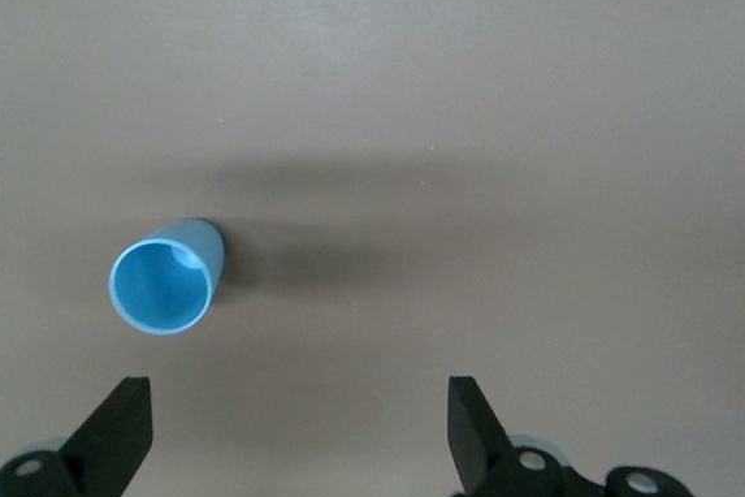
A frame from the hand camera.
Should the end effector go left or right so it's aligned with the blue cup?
left
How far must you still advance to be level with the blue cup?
0.309 metres
